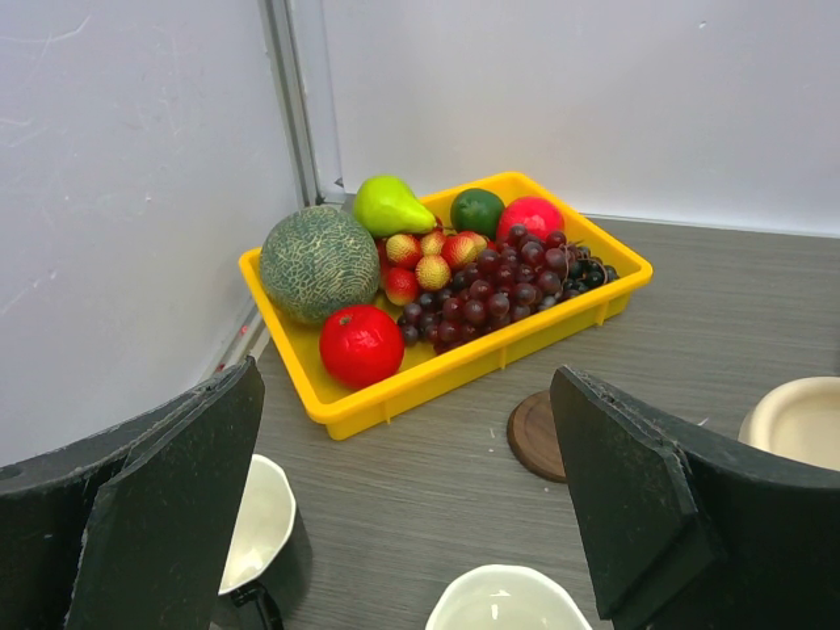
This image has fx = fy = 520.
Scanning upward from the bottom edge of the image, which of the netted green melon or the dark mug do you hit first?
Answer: the dark mug
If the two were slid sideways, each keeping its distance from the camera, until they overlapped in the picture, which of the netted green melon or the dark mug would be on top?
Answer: the dark mug
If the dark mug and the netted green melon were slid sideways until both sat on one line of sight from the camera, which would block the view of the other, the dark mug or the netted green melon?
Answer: the dark mug
